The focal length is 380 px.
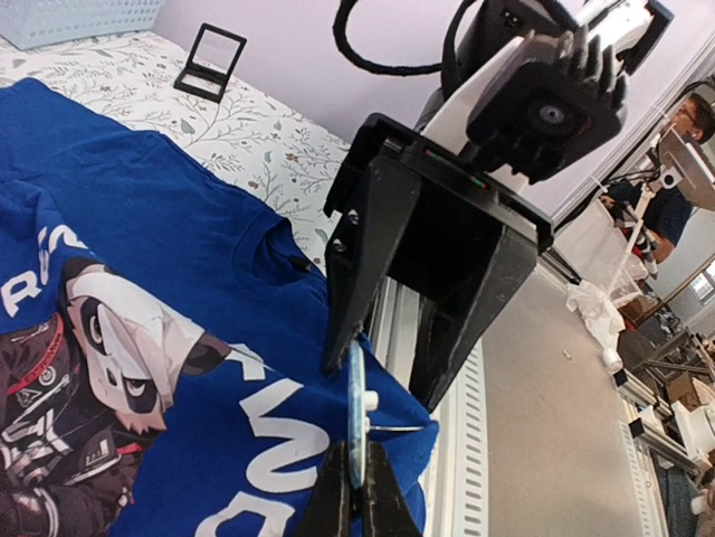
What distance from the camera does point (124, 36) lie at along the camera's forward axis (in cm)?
45.7

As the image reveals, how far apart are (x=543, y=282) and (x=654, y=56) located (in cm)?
46.4

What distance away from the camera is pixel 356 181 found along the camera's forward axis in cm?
17.4

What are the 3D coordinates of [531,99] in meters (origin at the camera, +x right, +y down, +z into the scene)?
(0.049, -0.046, 0.092)

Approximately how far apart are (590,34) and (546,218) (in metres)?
0.094

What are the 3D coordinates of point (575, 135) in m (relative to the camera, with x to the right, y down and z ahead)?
(0.066, -0.038, 0.095)

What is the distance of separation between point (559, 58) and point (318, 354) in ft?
0.735

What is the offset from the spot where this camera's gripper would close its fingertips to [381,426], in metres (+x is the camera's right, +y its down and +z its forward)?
(0.008, -0.003, 0.012)

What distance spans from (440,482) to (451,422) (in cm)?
5.9

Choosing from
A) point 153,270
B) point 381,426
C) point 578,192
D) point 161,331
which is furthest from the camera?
point 578,192

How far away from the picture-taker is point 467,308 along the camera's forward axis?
0.133 meters

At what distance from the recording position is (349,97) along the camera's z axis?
0.578m

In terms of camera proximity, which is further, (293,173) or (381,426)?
(293,173)

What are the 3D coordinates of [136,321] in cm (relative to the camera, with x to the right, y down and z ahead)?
(-8.5, 2.3, 13.1)

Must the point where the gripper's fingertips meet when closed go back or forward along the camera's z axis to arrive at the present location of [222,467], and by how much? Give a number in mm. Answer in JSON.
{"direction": "forward", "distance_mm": 25}

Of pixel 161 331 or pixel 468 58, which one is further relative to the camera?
pixel 468 58

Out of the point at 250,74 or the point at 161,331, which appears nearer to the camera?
the point at 161,331

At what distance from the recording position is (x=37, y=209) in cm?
18.1

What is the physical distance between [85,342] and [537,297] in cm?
61.7

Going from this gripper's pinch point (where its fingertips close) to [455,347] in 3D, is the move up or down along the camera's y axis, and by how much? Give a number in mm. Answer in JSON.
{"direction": "up", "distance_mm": 23}

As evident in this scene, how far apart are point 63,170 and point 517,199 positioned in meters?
0.328

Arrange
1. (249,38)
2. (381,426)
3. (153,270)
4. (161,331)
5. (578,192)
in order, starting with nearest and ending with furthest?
(381,426) → (161,331) → (153,270) → (249,38) → (578,192)

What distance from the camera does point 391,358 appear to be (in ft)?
1.033

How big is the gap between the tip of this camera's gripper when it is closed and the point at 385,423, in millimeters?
17

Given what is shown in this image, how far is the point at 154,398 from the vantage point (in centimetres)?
12.7

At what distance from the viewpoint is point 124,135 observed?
1.001ft

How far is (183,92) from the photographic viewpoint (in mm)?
428
